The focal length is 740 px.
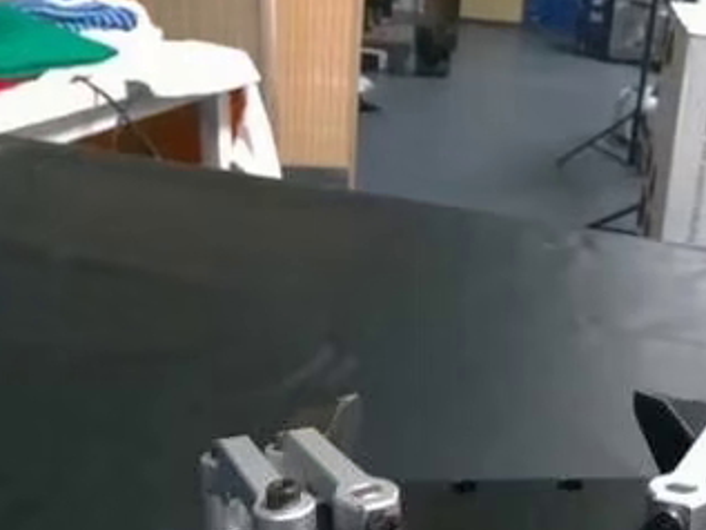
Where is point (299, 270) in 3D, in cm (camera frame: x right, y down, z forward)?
(-3.5, 0.4, 52.0)

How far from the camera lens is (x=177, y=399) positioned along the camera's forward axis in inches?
15.48

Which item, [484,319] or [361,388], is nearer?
[361,388]

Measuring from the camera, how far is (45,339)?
447 mm

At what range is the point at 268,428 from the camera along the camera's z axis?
14.57 inches

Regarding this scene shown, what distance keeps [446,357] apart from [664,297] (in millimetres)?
170

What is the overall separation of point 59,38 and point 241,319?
80.6 centimetres

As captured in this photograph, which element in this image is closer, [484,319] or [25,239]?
[484,319]

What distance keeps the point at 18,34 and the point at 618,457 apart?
104.5 centimetres

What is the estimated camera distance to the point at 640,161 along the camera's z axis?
3297 millimetres

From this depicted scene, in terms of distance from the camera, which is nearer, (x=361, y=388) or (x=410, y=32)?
(x=361, y=388)

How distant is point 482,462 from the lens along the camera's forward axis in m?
0.341

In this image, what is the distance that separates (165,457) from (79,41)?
3.027 ft

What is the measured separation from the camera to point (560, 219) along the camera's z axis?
2.690 m

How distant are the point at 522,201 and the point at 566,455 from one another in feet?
8.560

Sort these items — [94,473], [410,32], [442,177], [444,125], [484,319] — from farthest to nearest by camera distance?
[410,32] → [444,125] → [442,177] → [484,319] → [94,473]

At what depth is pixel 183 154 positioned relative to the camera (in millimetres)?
1398

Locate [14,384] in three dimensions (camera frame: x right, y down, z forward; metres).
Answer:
(-0.172, 0.061, 0.411)

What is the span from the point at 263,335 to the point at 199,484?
0.403ft

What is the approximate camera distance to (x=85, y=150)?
2.481 feet

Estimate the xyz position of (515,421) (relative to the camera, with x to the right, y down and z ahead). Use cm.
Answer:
(8.3, 8.0, 36.7)

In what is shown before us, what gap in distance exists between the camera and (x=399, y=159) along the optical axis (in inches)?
130.60

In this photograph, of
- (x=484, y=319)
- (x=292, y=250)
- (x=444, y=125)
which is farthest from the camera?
(x=444, y=125)
